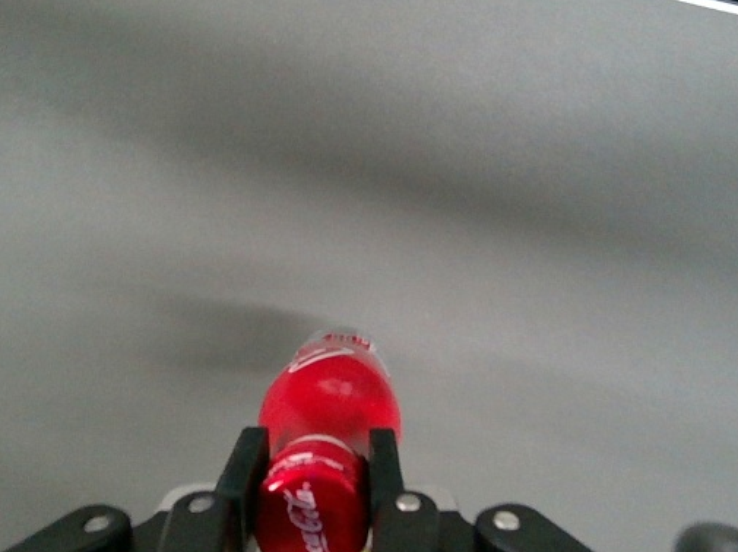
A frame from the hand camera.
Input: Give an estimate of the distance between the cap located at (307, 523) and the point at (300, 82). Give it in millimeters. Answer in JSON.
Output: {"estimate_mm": 370}
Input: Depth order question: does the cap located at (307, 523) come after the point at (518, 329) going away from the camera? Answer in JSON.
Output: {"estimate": false}
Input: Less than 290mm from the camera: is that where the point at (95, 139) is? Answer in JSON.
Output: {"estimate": false}
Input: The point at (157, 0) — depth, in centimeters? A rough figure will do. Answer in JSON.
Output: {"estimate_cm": 42}
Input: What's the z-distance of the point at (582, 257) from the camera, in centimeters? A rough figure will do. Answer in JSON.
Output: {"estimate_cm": 45}
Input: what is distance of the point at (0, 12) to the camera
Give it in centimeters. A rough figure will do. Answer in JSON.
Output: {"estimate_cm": 42}
